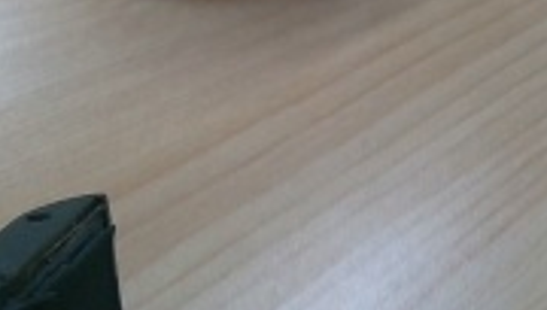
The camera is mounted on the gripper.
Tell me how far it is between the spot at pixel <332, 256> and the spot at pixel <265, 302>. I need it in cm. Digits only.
2.3
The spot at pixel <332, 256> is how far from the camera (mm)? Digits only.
173
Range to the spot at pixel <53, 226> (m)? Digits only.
0.090
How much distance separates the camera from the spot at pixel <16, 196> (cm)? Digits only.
18.0
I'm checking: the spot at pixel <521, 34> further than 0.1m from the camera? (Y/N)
Y
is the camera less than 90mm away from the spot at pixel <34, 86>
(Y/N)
N
